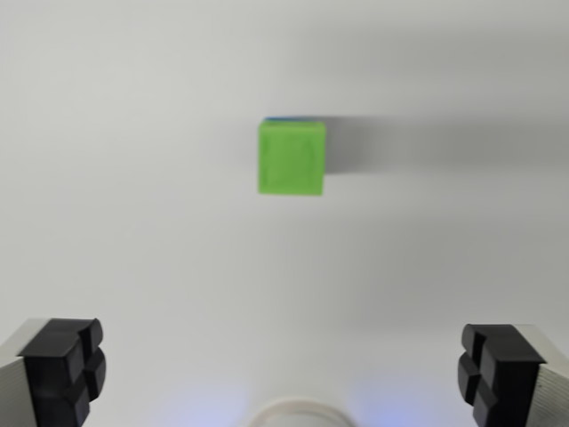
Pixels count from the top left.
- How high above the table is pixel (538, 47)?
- Its height is 0.0 centimetres.
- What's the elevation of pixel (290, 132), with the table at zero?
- It's 10.5 centimetres up.
